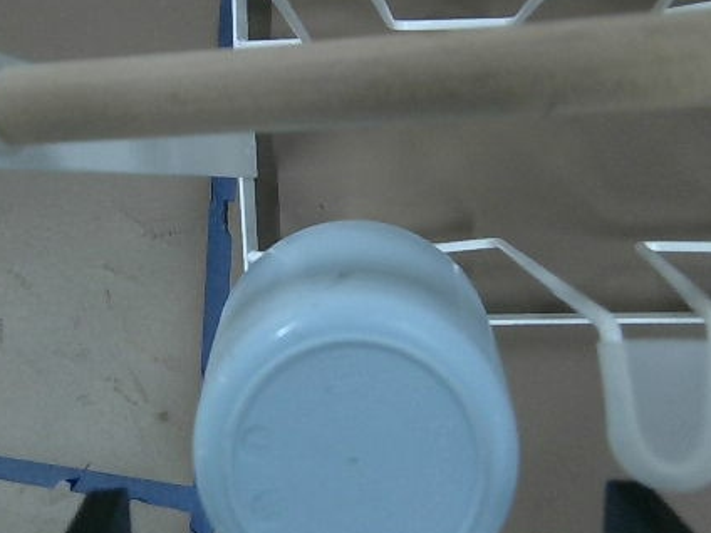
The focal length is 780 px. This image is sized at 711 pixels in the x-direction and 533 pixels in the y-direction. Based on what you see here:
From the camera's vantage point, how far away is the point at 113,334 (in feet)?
1.016

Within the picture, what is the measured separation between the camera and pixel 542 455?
287mm

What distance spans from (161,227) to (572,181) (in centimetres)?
15.5

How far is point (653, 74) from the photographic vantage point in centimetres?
10.2

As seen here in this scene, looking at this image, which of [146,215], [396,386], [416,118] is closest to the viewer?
[416,118]

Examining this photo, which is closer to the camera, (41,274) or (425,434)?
(425,434)

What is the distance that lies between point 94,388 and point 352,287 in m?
0.209

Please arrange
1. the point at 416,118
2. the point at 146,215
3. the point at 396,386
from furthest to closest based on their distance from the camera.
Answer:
the point at 146,215
the point at 396,386
the point at 416,118

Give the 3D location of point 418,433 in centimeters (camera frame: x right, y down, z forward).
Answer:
(1.0, 2.7, 13.1)

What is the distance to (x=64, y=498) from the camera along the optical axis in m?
0.319

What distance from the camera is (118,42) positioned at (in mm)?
299

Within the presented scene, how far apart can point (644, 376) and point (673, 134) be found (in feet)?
0.556

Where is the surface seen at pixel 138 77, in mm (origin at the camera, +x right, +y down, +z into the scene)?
(-32, -28, 113)

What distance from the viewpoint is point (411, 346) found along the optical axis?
0.427 ft

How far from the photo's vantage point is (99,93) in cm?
11.4

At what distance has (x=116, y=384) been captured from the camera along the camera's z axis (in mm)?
311

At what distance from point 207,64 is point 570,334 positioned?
0.665ft

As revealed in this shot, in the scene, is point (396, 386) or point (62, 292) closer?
point (396, 386)

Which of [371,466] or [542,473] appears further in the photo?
[542,473]

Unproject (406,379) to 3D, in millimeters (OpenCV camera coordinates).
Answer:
(8, 19, 130)

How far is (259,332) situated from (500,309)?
16.6 centimetres

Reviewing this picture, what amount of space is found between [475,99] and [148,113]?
0.157 ft

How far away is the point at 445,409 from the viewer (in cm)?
13.0
